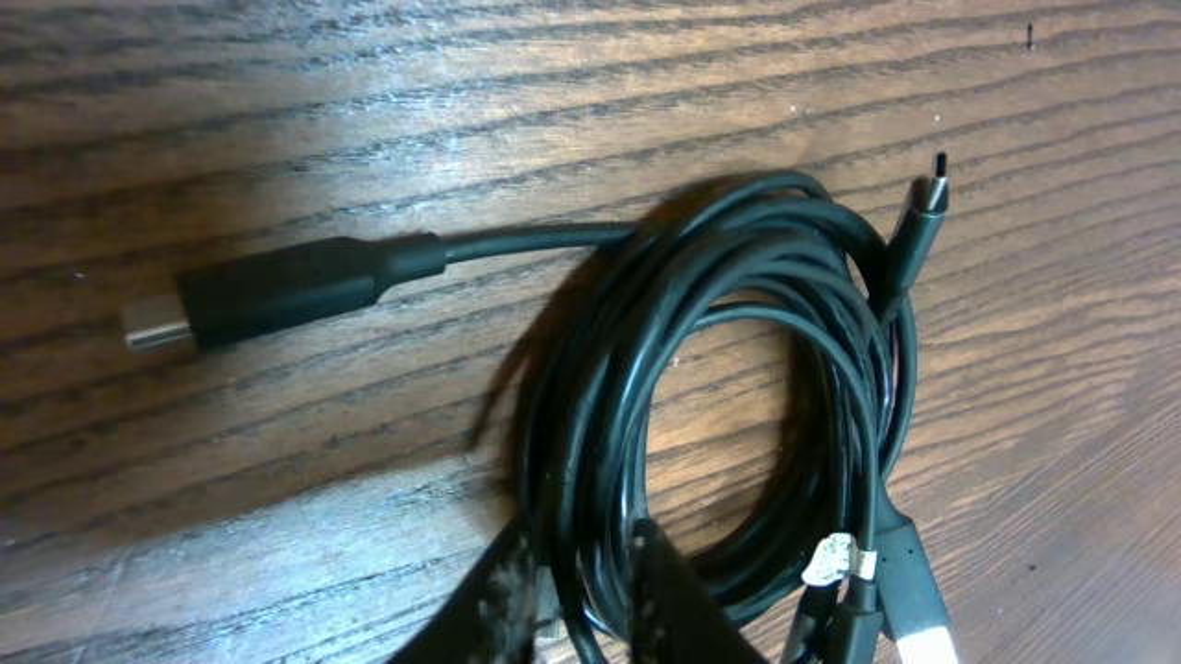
the black USB plug at (242, 303) - width:
0.011 meters
measured distance the coil at (740, 369) to the white-tipped plug at (923, 626):
0.069 meters
camera depth of the white-tipped plug at (923, 626):
0.132 meters
